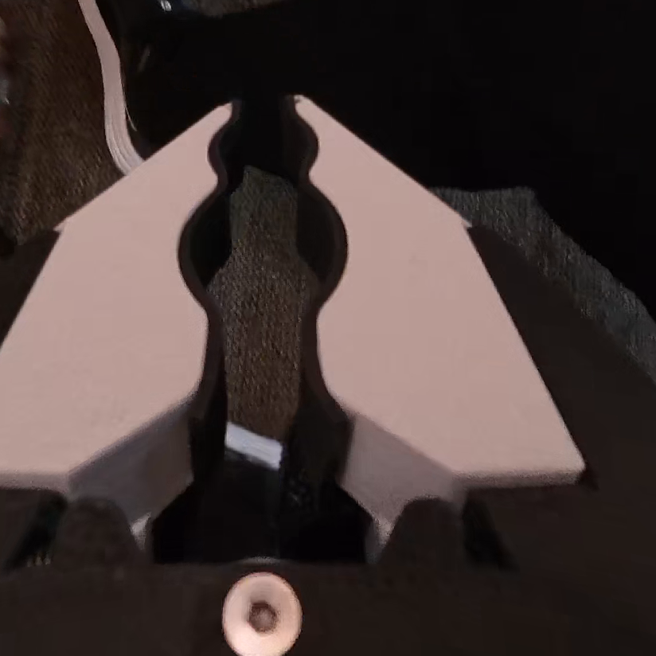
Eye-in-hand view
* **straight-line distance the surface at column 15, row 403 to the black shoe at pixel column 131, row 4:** 62.0cm
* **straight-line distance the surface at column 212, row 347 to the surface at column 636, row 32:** 27.0cm
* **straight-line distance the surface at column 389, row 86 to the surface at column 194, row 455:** 33.6cm
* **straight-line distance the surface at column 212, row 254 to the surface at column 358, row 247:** 2.5cm
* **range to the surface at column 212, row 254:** 10.2cm
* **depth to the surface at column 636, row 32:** 26.5cm
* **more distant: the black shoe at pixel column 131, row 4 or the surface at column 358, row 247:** the black shoe at pixel column 131, row 4
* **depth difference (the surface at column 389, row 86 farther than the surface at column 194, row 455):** 29.1cm
